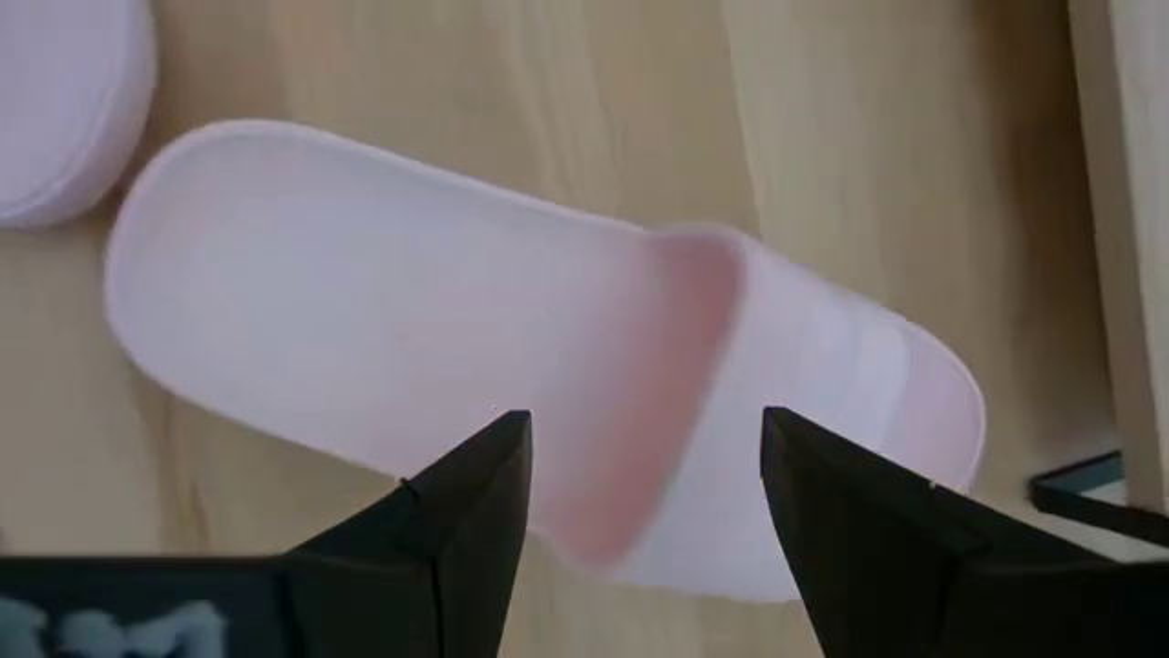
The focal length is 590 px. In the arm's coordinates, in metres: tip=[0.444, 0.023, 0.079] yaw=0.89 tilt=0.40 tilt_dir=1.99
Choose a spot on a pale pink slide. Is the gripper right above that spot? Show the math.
Pale pink slide: at (459, 311)
Spot straight below the gripper: (585, 396)
Offset right in the image ≈ -0.036 m
Offset up in the image ≈ 0.024 m
Image right, in the arm's axes = (cos(yaw), sin(yaw)) = (cos(0.89), sin(0.89)) = (0.629, 0.777)
Image up, in the arm's axes = (-sin(yaw), cos(yaw)) = (-0.777, 0.629)
Move = offset right × image right + offset up × image up = -0.036 × (0.629, 0.777) + 0.024 × (-0.777, 0.629) = (-0.041, -0.013) m
New position = tip + move = (0.444, 0.023) + (-0.041, -0.013) = (0.403, 0.010) m
Length of the move = √((-0.041)² + (-0.013)²) = 0.043 m
Lined up (within 0.02 m)? 0.043 ≥ 0.02, so no
